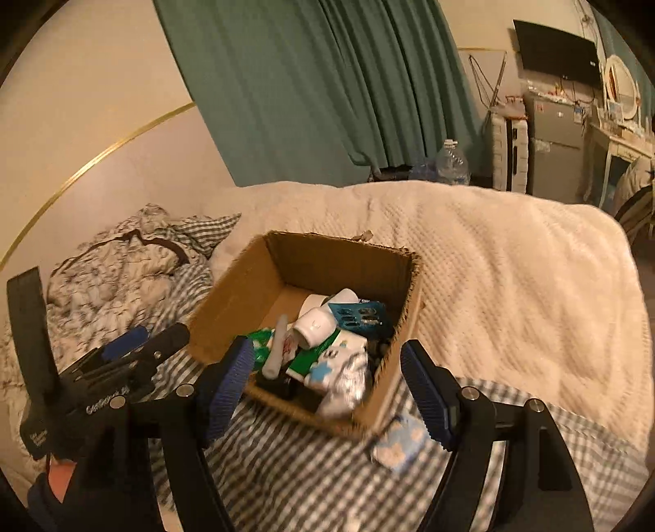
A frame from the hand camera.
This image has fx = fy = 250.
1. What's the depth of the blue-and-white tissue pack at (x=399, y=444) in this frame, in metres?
0.248 m
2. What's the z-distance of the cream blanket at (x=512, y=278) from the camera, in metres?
0.332 m
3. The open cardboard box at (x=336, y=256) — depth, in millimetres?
378 mm
